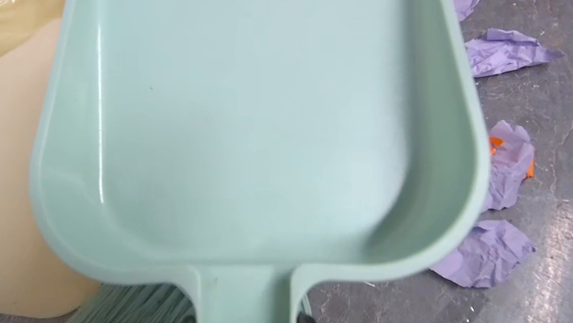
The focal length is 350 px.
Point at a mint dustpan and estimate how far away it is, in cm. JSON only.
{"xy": [262, 153], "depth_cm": 13.0}
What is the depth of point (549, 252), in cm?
27.4
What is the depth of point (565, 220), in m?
0.28
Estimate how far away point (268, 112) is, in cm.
13.3
